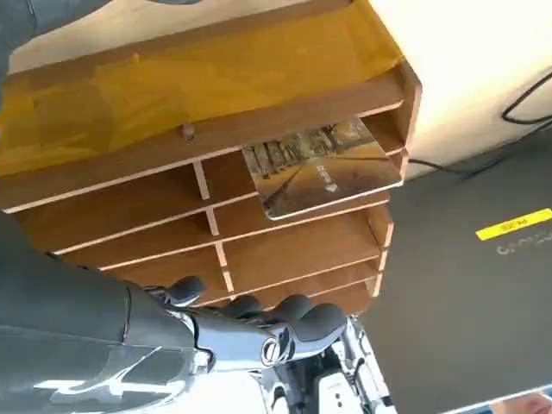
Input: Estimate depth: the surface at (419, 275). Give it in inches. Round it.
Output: 16in
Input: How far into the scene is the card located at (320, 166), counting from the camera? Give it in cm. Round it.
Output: 16cm
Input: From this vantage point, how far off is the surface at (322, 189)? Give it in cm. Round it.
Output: 16cm
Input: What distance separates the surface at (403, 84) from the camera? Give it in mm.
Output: 184mm
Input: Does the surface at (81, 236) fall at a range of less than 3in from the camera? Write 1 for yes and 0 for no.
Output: 0
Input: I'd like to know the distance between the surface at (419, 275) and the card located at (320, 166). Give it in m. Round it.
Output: 0.29m
